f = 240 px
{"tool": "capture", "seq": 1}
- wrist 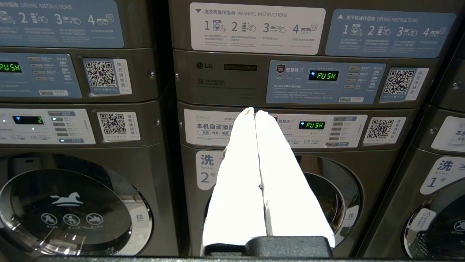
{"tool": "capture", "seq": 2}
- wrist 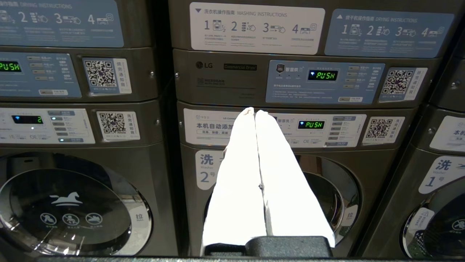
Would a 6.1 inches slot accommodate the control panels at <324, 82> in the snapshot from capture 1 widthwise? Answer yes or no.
yes
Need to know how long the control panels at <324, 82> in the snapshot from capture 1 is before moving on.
around 11.1 inches
